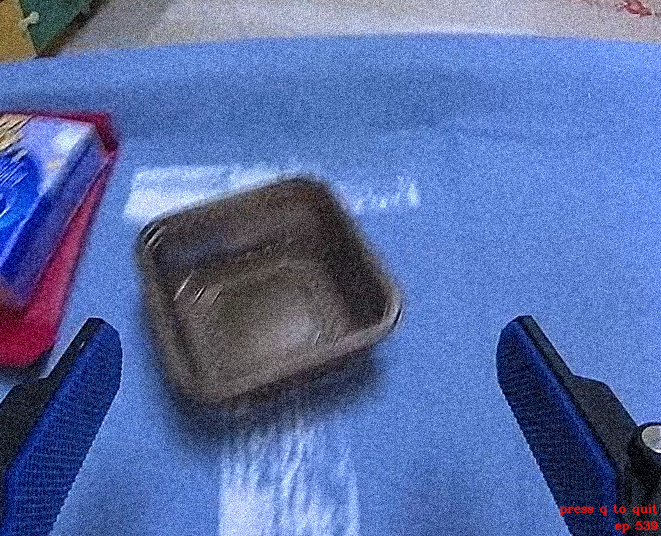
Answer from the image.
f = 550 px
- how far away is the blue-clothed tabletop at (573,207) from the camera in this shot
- 21.3 centimeters
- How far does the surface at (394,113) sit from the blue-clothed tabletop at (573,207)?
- 8.9 centimeters
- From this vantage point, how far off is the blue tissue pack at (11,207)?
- 17.2 centimeters
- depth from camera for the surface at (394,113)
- 23.4 centimeters
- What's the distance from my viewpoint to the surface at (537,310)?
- 18.8 centimeters
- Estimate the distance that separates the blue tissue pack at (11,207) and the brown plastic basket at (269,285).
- 9.9 centimeters
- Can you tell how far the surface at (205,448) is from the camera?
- 16.0 centimeters
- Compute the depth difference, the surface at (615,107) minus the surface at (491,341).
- 5.5 centimeters
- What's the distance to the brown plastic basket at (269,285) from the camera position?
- 19.0 centimeters
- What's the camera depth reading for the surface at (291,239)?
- 19.2 centimeters
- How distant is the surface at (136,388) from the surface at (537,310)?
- 14.2 centimeters
